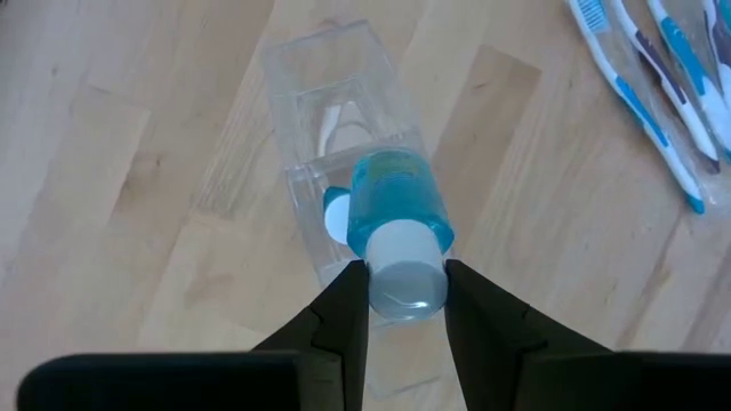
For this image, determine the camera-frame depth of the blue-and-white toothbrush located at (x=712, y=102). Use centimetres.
25.7

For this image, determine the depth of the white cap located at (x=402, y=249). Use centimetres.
9.7

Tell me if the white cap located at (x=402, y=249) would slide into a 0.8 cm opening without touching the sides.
Nope.

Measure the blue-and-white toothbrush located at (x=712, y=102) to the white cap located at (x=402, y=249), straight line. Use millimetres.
295

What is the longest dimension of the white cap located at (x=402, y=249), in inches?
1.1

